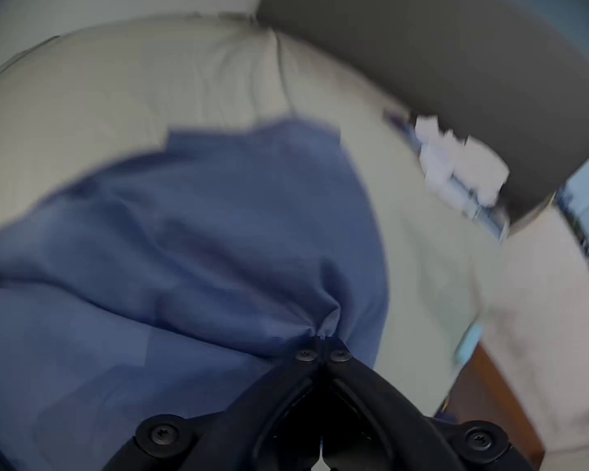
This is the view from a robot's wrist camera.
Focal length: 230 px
(1) Along the viewing direction, how far away is the spot at pixel <234, 140>? I need it in millimetres.
Solution: 214 millimeters.
(2) Guess how far the spot at pixel <119, 262> is from the lens. I need it in millimetres.
Solution: 129 millimeters.
(3) What's the difference between how far the spot at pixel <457, 156> is and how far the spot at pixel <343, 247> is from the camera? I need it in millimetres.
Solution: 238 millimeters.
(4) Depth to the spot at pixel <248, 340>, please. I need it in millimetres.
Solution: 122 millimeters.
(5) I want to know how far the spot at pixel <346, 380> is from the camera. I need it in millimetres.
Solution: 71 millimeters.
